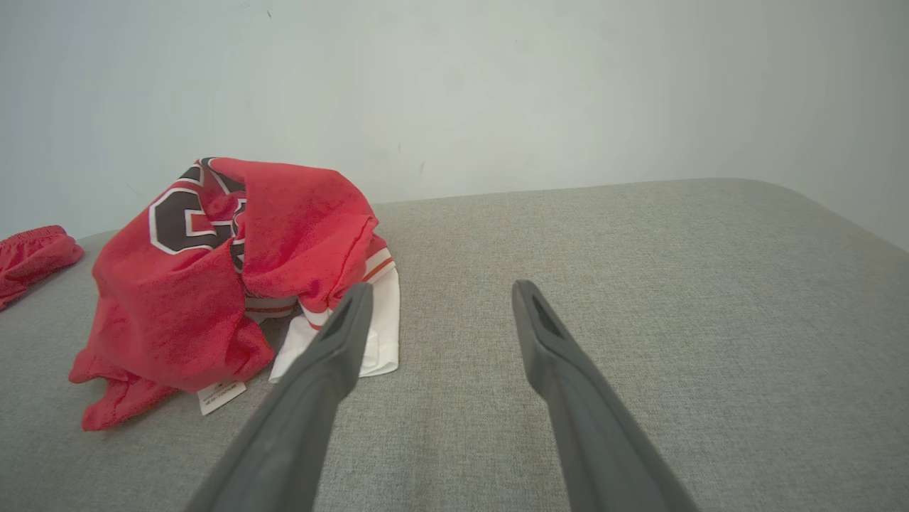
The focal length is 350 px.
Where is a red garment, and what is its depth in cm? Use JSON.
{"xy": [253, 232], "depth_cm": 19.2}
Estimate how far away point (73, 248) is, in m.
0.406
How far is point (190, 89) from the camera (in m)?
0.556
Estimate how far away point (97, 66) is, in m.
0.546
